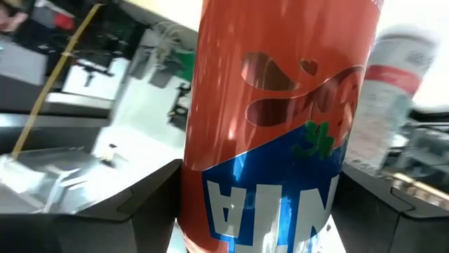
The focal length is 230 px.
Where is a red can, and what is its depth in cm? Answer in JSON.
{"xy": [283, 52], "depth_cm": 6.2}
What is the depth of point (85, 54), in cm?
240.3
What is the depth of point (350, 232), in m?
0.08
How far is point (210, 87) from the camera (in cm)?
7.1
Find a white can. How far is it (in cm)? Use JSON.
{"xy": [403, 53], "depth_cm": 21.2}
